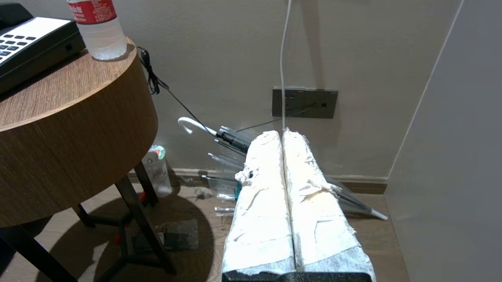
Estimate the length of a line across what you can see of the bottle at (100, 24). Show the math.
Physical size ≈ 6.4 cm
Edge pixels: (80, 33), (117, 18)
Size in the image = √((117 − 80)² + (33 − 18)²) = 40 px
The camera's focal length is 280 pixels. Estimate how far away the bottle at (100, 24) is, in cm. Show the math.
Depth = focal length × physical size / size in the image = 280 × 6.4 / 40 = 44.8 cm
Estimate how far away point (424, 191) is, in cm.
72.4
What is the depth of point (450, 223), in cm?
60.9
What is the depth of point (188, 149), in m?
0.945
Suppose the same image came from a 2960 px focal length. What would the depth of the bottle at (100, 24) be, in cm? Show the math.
Depth = focal length × physical size / size in the image = 2960 × 6.4 / 40 = 473.6 cm
